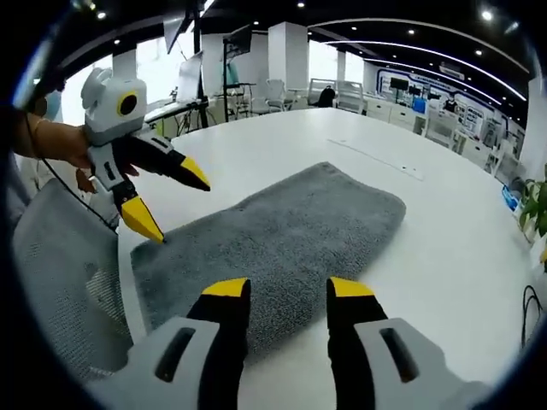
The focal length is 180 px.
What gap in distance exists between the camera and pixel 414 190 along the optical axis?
0.303m

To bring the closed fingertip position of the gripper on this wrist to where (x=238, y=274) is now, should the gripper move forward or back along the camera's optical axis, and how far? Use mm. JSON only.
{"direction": "forward", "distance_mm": 32}

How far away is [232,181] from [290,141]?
0.243 m

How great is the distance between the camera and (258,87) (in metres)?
4.291

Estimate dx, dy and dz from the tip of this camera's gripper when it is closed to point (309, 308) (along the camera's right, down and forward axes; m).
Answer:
(0.011, 0.038, 0.004)

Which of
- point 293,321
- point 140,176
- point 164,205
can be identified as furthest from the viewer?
point 140,176

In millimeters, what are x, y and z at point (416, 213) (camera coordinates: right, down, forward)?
(229, 24, 247)

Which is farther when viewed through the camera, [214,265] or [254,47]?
[254,47]

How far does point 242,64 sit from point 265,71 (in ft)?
2.359

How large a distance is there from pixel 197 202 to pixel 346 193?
0.238m

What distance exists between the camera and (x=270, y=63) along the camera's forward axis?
12.293ft

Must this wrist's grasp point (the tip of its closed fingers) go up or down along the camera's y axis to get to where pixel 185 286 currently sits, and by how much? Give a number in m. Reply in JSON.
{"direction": "down", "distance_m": 0.030}

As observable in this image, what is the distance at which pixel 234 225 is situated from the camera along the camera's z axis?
0.217 meters

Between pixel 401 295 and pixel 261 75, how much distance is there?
544.9 centimetres

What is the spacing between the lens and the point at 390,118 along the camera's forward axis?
6.967 ft

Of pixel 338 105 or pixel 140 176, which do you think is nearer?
pixel 140 176

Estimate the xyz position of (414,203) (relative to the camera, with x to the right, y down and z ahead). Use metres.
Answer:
(0.243, 0.009, 0.268)

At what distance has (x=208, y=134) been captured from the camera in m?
0.592

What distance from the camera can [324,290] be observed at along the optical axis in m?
0.146

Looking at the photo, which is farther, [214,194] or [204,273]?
[214,194]

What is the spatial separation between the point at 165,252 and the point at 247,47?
195.0 centimetres

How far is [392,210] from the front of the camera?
226 millimetres

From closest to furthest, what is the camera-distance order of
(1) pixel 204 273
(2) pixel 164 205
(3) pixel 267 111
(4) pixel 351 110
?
(1) pixel 204 273 < (2) pixel 164 205 < (4) pixel 351 110 < (3) pixel 267 111

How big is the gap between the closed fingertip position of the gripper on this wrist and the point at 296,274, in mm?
36

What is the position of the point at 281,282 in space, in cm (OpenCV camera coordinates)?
(-0.1, 7.6, 15.2)

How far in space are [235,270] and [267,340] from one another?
0.250 feet

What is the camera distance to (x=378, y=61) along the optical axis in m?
4.735
